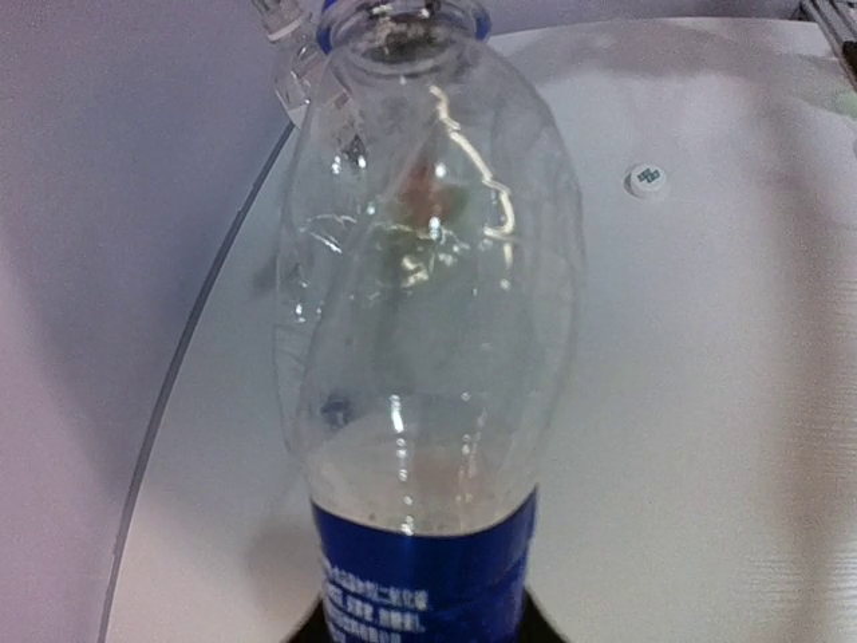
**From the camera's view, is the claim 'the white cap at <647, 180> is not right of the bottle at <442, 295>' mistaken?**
Yes.

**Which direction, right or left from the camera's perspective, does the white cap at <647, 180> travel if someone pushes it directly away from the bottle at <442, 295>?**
Right.

